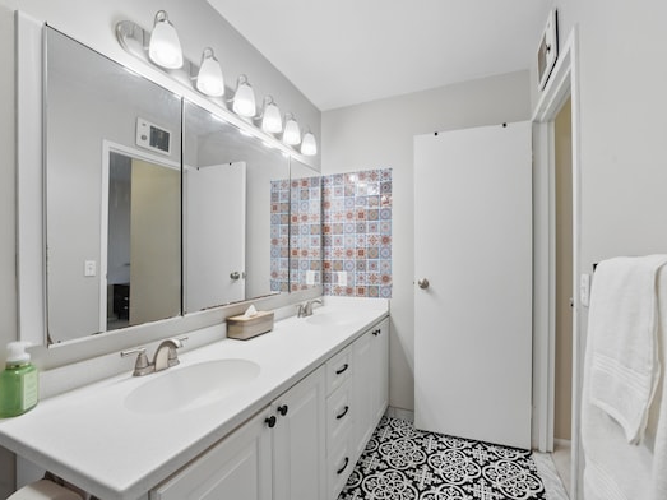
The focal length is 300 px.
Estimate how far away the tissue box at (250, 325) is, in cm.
151.6
